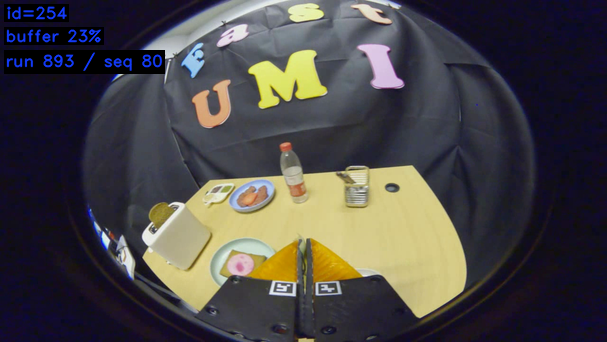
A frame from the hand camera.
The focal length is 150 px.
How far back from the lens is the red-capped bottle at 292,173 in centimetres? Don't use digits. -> forty-eight centimetres
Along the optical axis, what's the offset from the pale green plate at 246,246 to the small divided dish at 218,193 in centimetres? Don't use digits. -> thirty centimetres
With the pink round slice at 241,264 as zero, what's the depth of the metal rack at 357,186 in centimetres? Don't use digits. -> seventeen centimetres
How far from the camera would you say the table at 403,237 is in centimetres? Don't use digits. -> thirty centimetres
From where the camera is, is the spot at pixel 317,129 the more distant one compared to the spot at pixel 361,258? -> yes
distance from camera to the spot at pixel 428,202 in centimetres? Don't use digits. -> thirty-eight centimetres
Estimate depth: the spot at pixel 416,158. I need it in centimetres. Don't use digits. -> sixty-nine centimetres
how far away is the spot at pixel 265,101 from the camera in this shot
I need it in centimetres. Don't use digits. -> sixty-nine centimetres
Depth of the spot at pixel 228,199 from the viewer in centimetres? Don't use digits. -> sixty-three centimetres
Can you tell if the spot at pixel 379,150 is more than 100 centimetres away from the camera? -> no
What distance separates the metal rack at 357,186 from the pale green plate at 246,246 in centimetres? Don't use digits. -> thirty-eight centimetres
